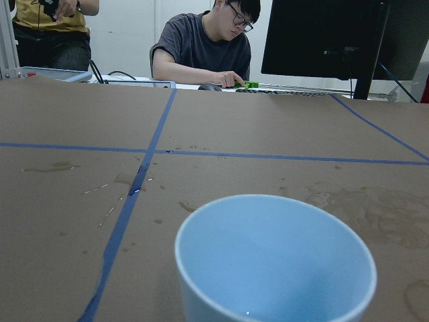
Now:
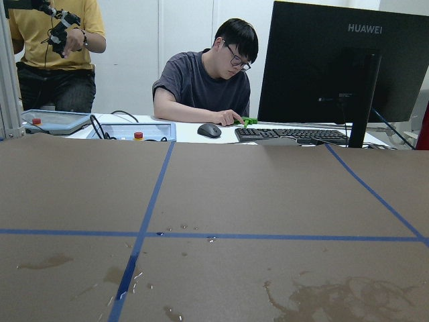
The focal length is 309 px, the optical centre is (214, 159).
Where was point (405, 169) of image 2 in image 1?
[412, 116]
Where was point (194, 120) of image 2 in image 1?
[193, 81]
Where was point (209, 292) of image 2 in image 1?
[224, 193]
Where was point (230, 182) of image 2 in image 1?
[237, 118]
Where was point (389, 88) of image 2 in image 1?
[395, 43]
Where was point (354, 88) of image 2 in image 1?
[361, 41]
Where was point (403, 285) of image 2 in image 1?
[420, 194]
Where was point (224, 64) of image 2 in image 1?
[226, 23]
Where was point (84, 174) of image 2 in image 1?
[87, 107]
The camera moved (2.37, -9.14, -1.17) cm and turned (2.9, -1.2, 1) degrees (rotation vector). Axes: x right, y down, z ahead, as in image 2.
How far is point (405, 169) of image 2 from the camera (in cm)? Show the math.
Match in image 1: (412, 116)
Lens distortion: small
With the camera's turn undone = (412, 116) rotated by (-2.9, 1.2, -1) degrees = (419, 128)
Parallax in y = 128 - 169 = -41 px
Pixels from centre = 128 - 159 = -31 px
Depth = (focal length * move down - pixels from centre * move ahead) / parallax = (309 * (-9.14) - (-31) * (-1.17)) / (-41) = (-2824.26 - 36.27) / (-41) = -2860.53 / (-41) = 69.8 cm
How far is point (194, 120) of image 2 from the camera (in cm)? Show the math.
Match in image 1: (193, 81)
Lens distortion: small
With the camera's turn undone = (193, 81) rotated by (-2.9, 1.2, -1) degrees = (198, 98)
Parallax in y = 98 - 120 = -22 px
Pixels from centre = 98 - 159 = -61 px
Depth = (focal length * move down - pixels from centre * move ahead) / parallax = (309 * (-9.14) - (-61) * (-1.17)) / (-22) = (-2824.26 - 71.37) / (-22) = -2895.63 / (-22) = 131.6 cm
